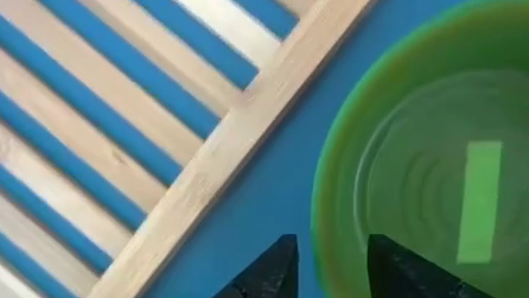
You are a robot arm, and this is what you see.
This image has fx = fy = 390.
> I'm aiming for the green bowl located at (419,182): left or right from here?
right
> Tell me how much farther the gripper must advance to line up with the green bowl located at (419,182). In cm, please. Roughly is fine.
4
